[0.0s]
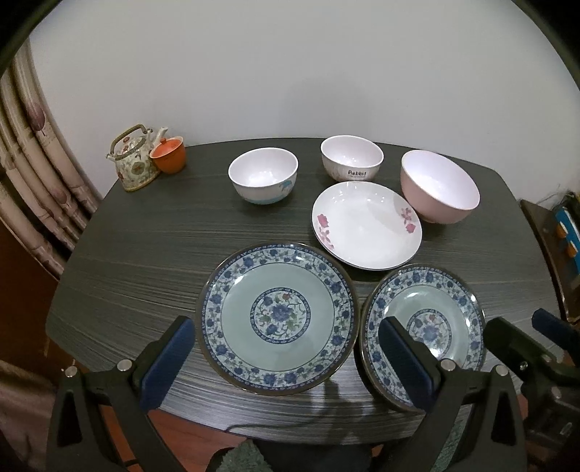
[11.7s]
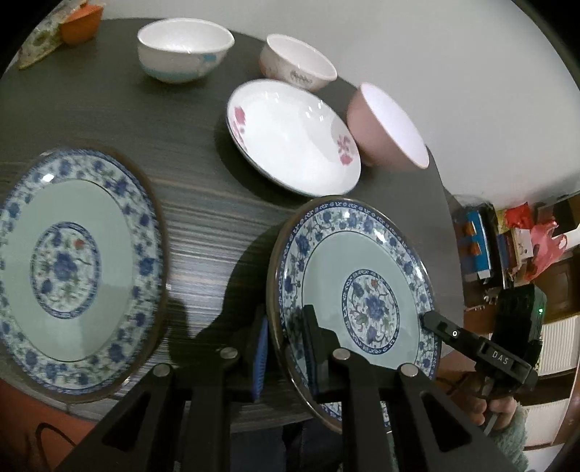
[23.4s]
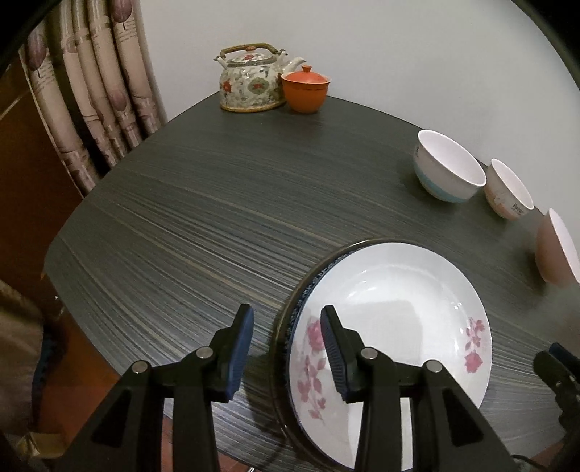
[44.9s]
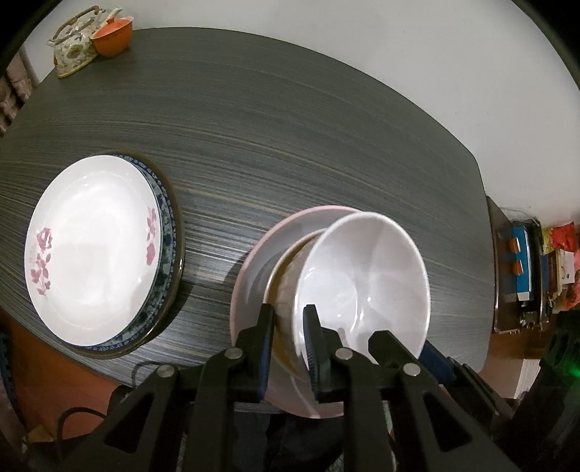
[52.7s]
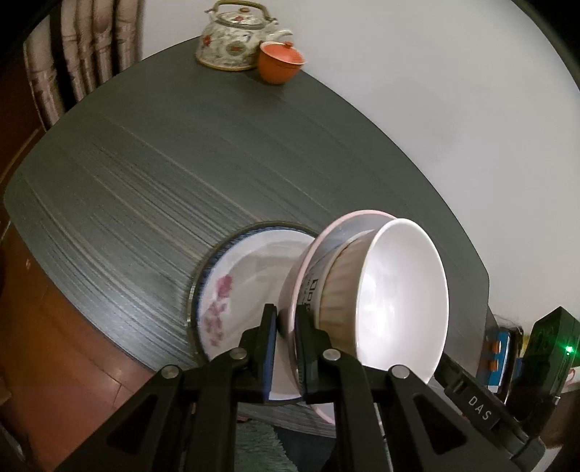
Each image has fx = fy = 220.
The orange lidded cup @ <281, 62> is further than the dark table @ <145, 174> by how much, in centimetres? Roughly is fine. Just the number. 6
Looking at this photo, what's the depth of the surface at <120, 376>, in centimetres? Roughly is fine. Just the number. 53
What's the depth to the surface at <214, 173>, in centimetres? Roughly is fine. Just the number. 25
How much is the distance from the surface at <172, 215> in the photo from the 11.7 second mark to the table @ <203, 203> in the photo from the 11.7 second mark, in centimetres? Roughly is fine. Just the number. 3
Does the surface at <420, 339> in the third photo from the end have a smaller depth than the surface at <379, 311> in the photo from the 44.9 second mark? Yes
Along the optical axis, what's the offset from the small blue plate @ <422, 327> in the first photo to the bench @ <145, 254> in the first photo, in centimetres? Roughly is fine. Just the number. 11
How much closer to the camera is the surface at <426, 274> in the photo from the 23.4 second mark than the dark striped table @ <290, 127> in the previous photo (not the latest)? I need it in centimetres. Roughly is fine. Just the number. 10
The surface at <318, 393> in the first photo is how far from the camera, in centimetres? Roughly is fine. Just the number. 21
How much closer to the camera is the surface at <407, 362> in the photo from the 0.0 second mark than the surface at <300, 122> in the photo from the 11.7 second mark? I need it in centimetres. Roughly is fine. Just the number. 18
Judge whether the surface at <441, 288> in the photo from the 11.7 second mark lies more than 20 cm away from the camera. Yes
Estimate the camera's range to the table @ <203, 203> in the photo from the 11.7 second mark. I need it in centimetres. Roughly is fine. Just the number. 18
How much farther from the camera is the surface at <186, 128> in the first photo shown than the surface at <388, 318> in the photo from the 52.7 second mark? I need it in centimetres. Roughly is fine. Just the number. 35
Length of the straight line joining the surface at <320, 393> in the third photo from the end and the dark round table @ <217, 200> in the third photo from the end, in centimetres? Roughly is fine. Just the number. 21
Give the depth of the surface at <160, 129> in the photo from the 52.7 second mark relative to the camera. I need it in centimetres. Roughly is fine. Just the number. 23
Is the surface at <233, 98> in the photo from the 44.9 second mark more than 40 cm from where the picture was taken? No
